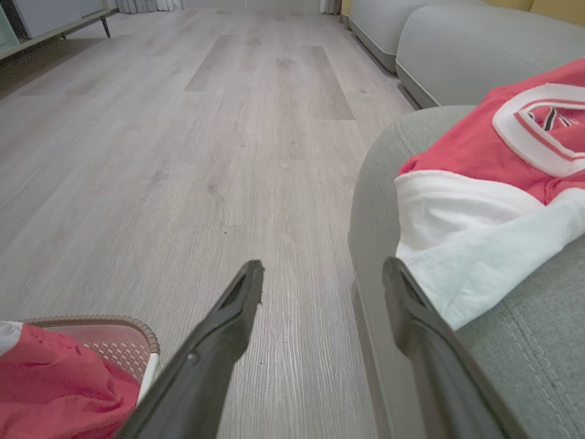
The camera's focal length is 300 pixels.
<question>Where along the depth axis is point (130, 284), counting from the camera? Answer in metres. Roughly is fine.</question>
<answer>0.64</answer>
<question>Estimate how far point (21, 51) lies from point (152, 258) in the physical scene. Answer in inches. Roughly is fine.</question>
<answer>91</answer>
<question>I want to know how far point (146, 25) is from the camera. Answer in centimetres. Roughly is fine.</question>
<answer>266</answer>
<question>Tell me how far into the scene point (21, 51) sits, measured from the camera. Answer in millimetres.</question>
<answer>2045</answer>
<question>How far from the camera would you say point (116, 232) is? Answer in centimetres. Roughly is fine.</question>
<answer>76</answer>
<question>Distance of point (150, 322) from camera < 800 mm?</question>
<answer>Yes</answer>
